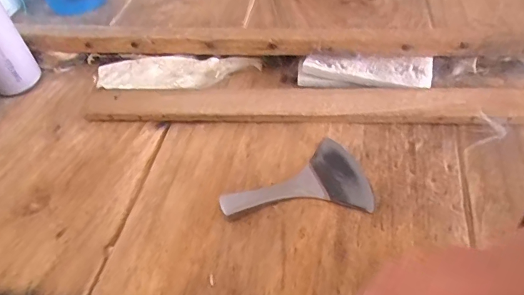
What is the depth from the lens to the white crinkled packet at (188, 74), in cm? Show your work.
Edges: (97, 70), (261, 70)
Real size across the line of sight ≈ 20.9 cm
Apparent size = 261 − 97 = 164 px
Focal length ≈ 420 px
Depth = focal length × real size ÷ apparent size = 420 × 20.9 ÷ 164 = 53.5 cm
